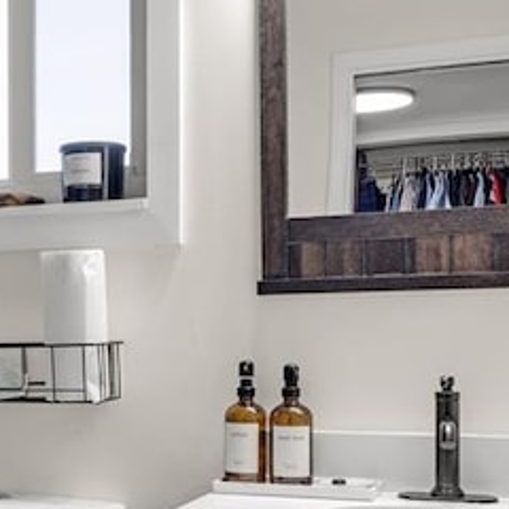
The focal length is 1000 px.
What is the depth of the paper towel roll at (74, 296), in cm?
192.8
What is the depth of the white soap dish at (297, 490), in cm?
177.1
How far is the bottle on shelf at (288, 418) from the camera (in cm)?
180.8
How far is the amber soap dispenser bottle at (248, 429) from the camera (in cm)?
184.4
